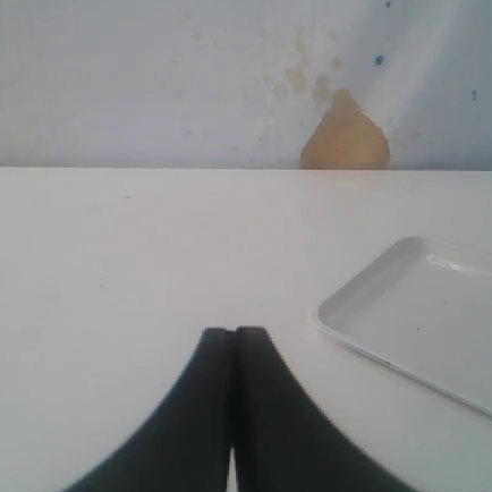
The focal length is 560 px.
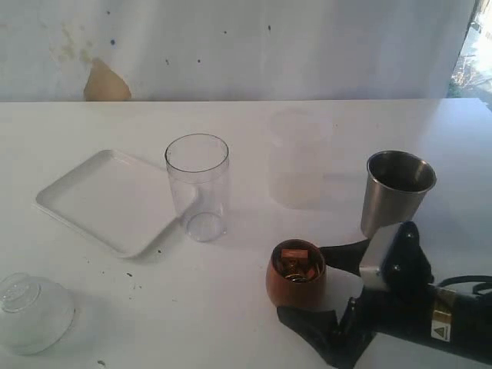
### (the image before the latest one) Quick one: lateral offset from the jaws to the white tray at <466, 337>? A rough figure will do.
Approximately 18 cm to the right.

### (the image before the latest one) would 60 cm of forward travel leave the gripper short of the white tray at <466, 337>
No

